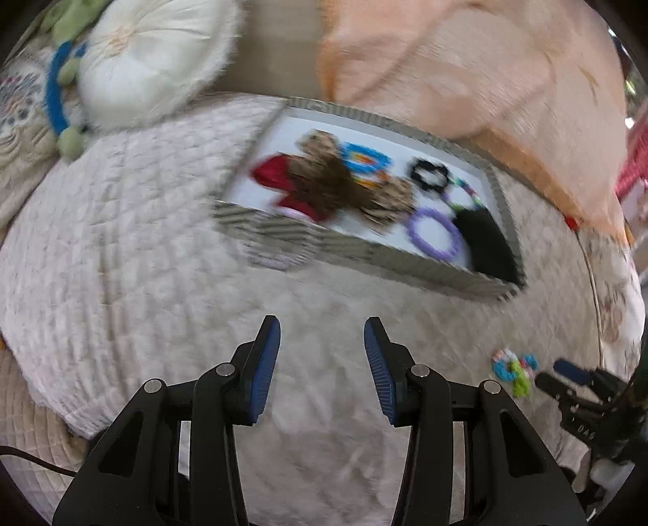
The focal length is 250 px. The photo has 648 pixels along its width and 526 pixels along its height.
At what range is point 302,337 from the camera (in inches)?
7.32

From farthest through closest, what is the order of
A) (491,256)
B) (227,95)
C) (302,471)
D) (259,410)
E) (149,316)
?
(227,95)
(491,256)
(149,316)
(302,471)
(259,410)

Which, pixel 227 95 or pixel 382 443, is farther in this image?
pixel 227 95

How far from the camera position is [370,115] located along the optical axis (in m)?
0.306

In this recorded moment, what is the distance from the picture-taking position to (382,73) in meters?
0.302

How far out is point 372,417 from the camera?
160 millimetres

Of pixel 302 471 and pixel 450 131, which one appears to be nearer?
pixel 302 471

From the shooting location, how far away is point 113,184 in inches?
9.28

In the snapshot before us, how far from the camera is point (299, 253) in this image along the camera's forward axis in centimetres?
22.2

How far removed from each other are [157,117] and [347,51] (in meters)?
0.322

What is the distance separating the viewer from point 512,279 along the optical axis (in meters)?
0.197

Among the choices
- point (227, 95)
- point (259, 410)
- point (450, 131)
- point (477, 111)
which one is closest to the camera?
point (259, 410)

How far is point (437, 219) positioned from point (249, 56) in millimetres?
457

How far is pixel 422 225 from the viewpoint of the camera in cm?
25.7

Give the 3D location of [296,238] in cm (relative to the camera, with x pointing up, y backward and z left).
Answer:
(2.4, -21.6, 2.1)

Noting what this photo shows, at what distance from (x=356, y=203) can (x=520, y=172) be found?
411 mm

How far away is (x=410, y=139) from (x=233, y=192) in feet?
0.857

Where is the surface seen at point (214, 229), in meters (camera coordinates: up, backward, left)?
(0.035, -0.224, 0.102)

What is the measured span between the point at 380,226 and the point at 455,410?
0.671ft

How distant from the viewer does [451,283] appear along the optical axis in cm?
21.9

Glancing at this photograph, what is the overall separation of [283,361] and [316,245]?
10.2 centimetres

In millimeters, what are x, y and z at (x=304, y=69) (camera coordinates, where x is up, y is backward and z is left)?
(364, -361, 31)
